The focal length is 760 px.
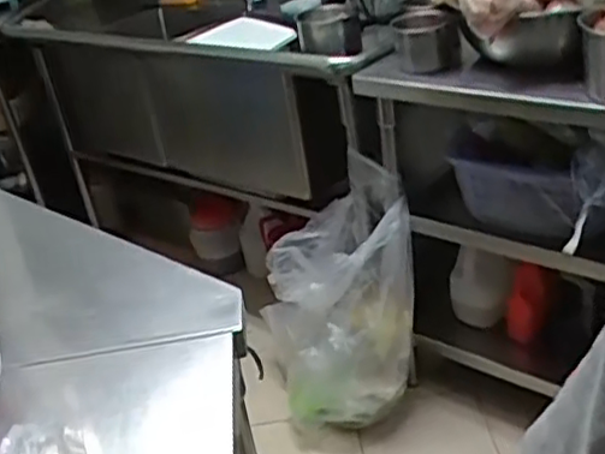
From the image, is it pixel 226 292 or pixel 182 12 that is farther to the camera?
pixel 182 12

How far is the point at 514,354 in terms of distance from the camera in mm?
1593

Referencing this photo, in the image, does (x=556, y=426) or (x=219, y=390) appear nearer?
(x=556, y=426)

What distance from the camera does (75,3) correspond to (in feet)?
6.944

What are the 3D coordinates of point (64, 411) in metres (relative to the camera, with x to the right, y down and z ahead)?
(-0.246, 0.191, 0.789)

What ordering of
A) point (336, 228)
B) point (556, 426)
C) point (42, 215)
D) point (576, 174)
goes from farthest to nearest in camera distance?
point (336, 228), point (576, 174), point (42, 215), point (556, 426)

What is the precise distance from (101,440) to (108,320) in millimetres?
130

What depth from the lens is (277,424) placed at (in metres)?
1.770

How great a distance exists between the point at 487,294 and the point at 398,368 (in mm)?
261

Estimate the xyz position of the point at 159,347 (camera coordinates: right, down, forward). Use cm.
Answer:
(-14.6, 12.4, 78.0)

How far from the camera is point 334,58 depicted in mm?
1501

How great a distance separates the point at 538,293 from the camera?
1.587m

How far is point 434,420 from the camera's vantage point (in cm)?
173.6

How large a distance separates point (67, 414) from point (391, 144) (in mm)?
912

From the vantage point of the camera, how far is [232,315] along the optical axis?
803 mm

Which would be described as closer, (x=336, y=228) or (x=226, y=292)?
(x=226, y=292)

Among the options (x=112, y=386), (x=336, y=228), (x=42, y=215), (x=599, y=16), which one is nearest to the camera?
(x=112, y=386)

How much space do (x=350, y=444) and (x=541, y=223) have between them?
638 mm

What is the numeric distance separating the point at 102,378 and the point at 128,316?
0.258 feet

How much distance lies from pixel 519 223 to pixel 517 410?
1.834 feet

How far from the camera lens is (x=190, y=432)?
0.854 metres

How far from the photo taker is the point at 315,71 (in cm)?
148.7

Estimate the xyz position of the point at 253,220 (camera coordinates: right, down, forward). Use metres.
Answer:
(-0.127, -0.017, 1.971)
